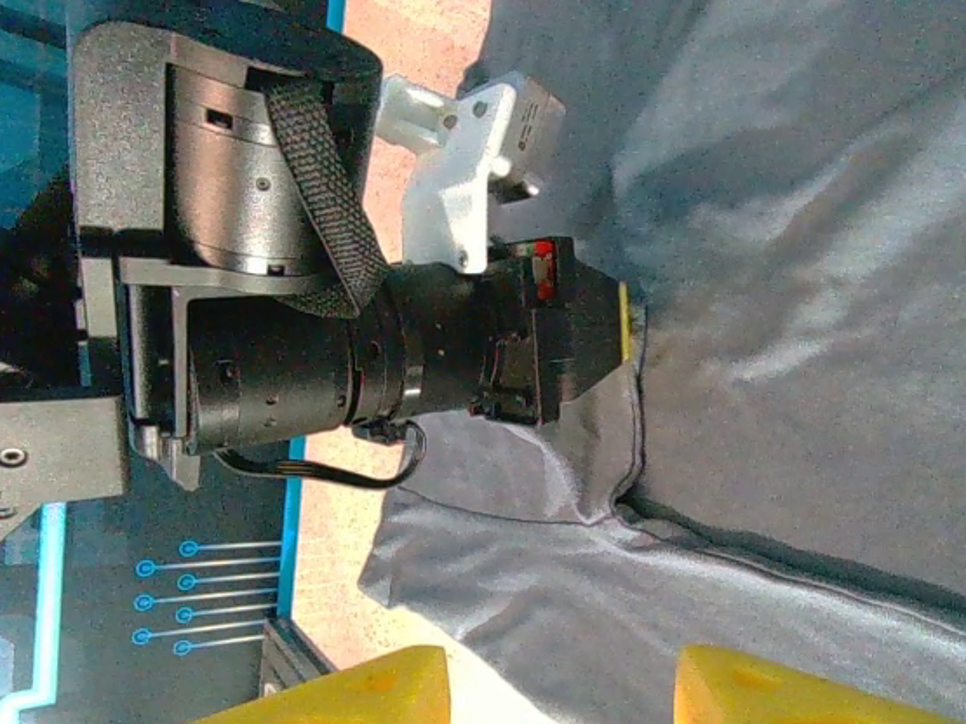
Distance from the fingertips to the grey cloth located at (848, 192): 22.5 centimeters.
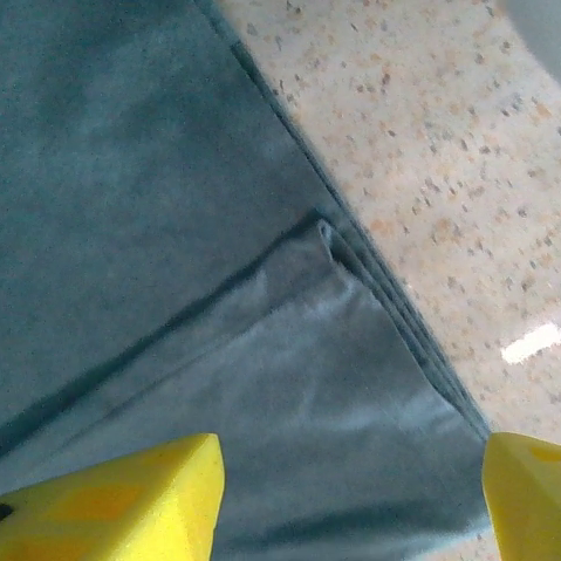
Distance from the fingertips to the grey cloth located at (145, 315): 10.7 centimeters.
